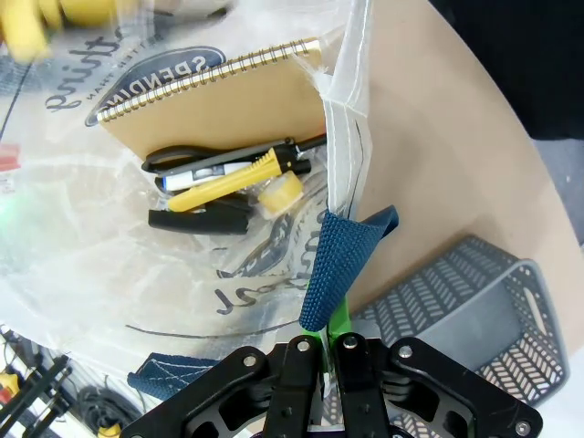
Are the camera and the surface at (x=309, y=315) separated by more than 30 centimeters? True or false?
False

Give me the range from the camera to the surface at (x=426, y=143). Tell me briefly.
The camera is separated from the surface at (x=426, y=143) by 35.6 centimeters.

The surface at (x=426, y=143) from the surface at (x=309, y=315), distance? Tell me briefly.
Taking depth into account, the surface at (x=426, y=143) and the surface at (x=309, y=315) are 30.6 centimeters apart.

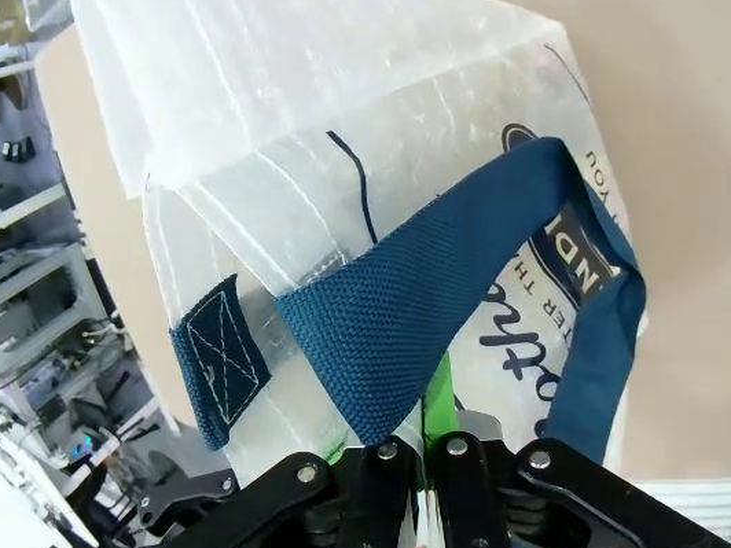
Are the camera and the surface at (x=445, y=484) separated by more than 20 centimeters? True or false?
False

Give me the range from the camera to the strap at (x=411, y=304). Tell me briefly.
The camera is separated from the strap at (x=411, y=304) by 11.4 centimeters.

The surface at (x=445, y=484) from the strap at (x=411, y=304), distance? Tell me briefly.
Taking depth into account, the surface at (x=445, y=484) and the strap at (x=411, y=304) are 4.1 centimeters apart.

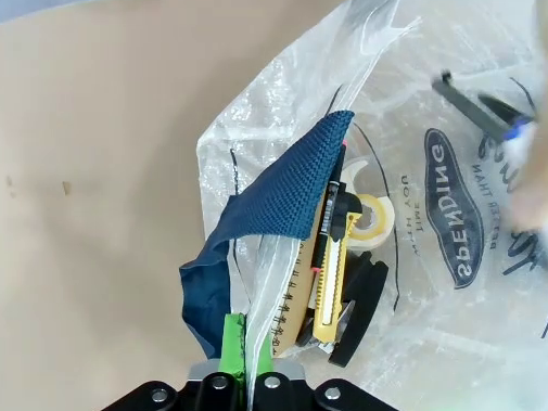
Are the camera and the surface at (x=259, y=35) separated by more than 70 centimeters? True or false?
False

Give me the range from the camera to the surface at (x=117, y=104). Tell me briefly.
The camera is separated from the surface at (x=117, y=104) by 34.1 centimeters.

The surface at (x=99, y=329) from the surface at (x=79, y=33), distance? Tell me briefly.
Taking depth into account, the surface at (x=99, y=329) and the surface at (x=79, y=33) are 28.6 centimeters apart.

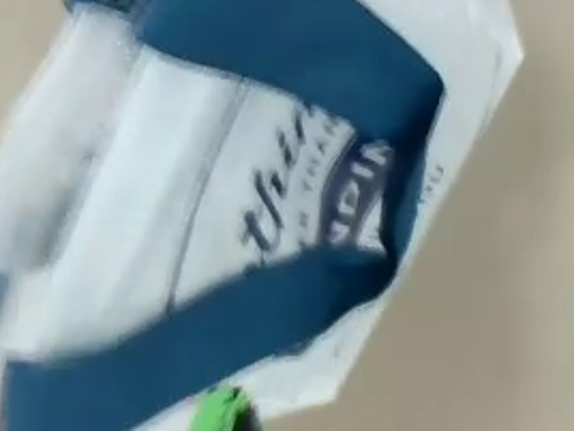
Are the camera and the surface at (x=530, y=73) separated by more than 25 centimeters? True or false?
True

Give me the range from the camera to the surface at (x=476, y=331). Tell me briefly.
The camera is separated from the surface at (x=476, y=331) by 45.0 centimeters.

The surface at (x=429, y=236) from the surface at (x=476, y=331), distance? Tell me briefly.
Taking depth into account, the surface at (x=429, y=236) and the surface at (x=476, y=331) are 6.4 centimeters apart.

